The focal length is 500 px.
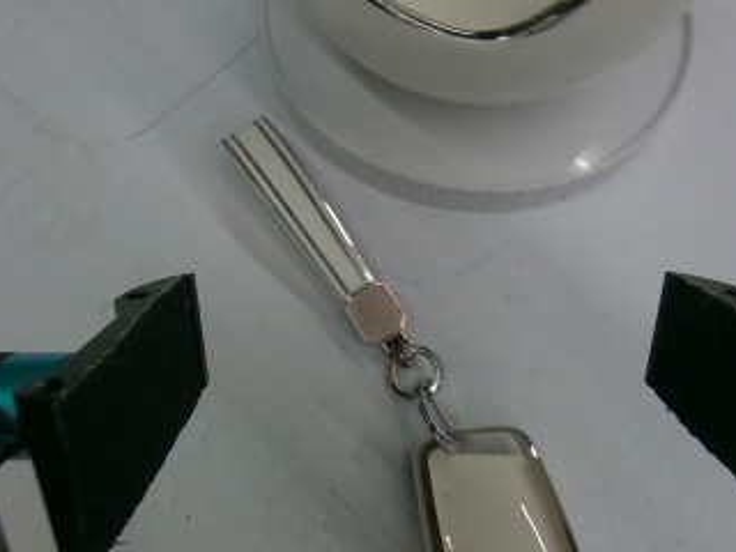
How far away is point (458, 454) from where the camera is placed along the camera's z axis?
14.4 cm

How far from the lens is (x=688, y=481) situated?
0.504 feet

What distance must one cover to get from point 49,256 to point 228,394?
82 millimetres

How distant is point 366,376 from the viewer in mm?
164

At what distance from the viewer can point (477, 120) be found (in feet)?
0.58

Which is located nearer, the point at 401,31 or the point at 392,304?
the point at 401,31

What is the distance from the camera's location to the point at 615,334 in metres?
0.17

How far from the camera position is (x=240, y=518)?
150mm

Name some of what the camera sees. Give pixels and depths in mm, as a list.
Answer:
- striped strap (304, 212): 164 mm

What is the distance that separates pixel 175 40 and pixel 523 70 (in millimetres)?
147

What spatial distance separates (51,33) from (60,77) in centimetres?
2.3

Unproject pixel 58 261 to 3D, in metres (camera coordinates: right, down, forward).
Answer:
(-0.108, -0.005, 0.175)

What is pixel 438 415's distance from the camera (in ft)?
0.52

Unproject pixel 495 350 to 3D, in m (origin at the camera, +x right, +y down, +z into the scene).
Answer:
(0.043, 0.025, 0.166)

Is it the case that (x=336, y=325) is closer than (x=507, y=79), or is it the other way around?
(x=507, y=79)

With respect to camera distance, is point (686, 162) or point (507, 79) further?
point (686, 162)

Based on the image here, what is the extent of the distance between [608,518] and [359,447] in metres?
0.08

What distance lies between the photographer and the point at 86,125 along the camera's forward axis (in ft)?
0.63
